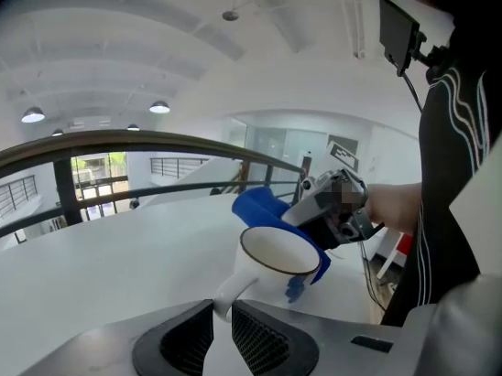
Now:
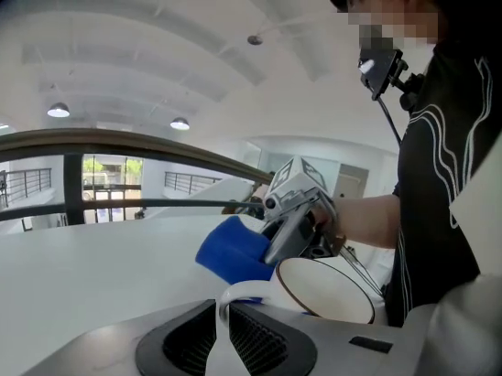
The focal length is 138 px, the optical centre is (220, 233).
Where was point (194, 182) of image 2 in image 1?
[181, 165]
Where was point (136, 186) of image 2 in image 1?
[122, 177]
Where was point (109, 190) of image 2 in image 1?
[96, 186]
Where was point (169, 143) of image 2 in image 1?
[153, 134]
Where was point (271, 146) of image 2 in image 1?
[257, 121]
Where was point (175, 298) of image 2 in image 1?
[174, 270]
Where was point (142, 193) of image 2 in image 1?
[130, 184]
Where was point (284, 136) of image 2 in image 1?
[269, 111]
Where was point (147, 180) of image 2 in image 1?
[133, 170]
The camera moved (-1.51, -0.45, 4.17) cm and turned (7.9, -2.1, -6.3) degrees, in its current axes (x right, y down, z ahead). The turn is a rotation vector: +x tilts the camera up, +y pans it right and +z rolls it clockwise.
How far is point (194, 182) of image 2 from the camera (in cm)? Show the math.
Same point in image 1: (181, 165)
Lens distortion: too large to triangulate
Depth ≈ 523.1 cm
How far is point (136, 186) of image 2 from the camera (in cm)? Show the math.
Same point in image 1: (122, 177)
Lens distortion: too large to triangulate
Depth ≈ 540.2 cm
